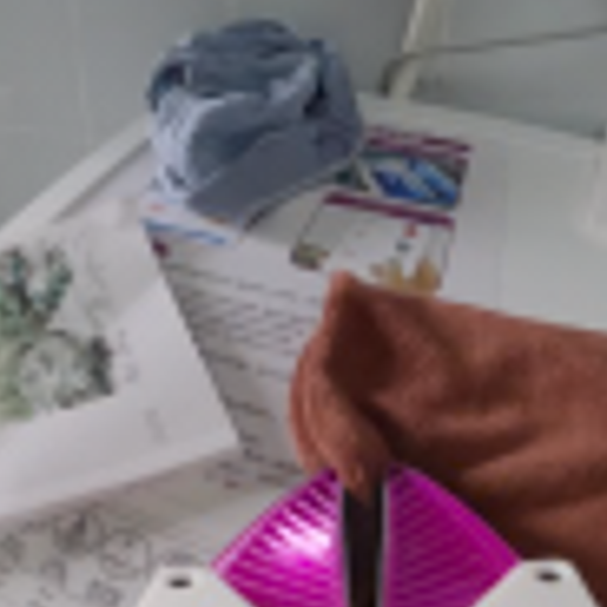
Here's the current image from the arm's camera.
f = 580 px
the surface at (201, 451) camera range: 20.1 centimetres
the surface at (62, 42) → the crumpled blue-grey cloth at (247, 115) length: 39.4 centimetres
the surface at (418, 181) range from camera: 36.4 centimetres
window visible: 0
